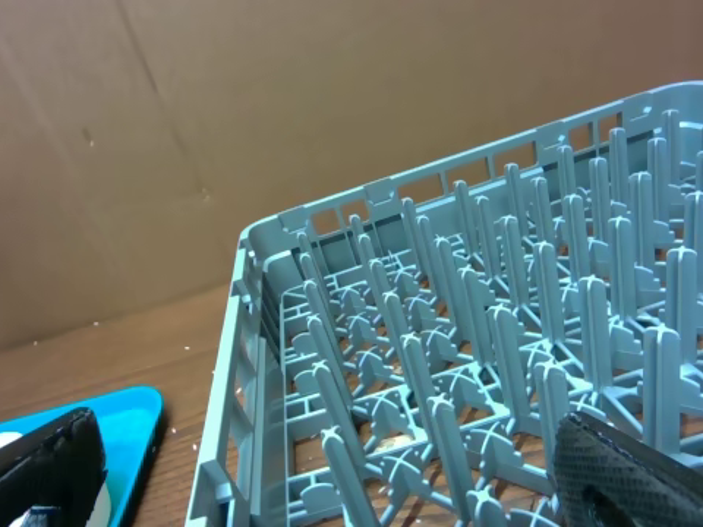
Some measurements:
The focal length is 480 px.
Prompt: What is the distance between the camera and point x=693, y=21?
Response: Roughly 54.6 centimetres from the viewpoint.

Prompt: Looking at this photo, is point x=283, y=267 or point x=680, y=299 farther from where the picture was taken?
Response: Point x=283, y=267 is further away.

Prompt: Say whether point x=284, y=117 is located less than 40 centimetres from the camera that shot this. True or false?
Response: false

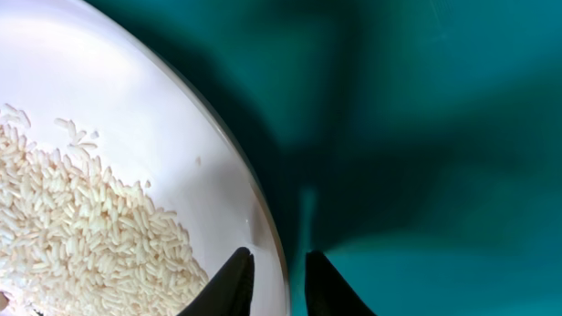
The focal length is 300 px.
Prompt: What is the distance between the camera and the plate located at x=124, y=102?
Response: Roughly 9.4 centimetres from the viewpoint.

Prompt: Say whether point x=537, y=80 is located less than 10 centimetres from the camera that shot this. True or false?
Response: true

